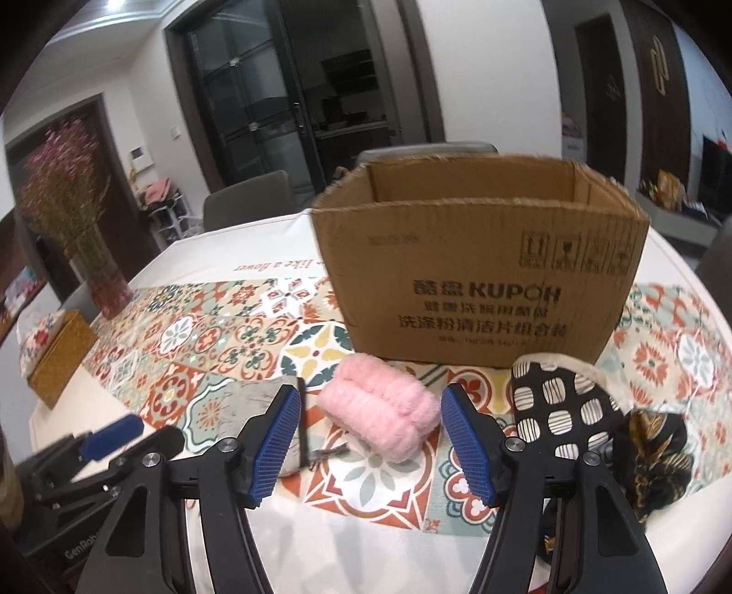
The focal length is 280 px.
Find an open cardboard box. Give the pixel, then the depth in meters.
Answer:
(481,283), 0.173 meters

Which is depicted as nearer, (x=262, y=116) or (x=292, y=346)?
(x=292, y=346)

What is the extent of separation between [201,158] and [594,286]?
2.128 meters

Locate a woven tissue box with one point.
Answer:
(60, 357)

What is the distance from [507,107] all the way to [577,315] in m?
1.306

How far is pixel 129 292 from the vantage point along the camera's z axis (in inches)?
22.55

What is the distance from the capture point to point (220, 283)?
47.6cm

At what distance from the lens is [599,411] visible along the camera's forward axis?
135 millimetres

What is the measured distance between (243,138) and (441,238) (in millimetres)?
1878

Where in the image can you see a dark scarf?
(654, 453)

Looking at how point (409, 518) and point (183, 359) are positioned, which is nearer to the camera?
point (409, 518)

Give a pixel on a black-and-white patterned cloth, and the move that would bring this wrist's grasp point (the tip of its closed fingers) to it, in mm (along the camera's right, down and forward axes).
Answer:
(558, 407), offset (130, 28, 28)

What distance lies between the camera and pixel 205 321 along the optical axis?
1.275 feet

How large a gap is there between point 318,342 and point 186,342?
227 mm

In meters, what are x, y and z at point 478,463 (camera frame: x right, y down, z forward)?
(0.033, 0.045, 0.072)

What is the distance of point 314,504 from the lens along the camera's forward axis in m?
0.171

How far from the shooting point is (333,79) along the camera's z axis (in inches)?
102.42

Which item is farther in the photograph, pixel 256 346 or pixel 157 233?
pixel 157 233

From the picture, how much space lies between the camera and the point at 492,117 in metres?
0.977

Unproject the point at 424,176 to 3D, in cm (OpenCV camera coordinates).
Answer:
(5.7, -14.5, 26.5)

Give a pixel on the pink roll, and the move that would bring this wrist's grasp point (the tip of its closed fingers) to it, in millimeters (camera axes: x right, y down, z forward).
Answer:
[378,411], offset (4, 27, 47)

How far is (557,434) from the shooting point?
0.147 metres
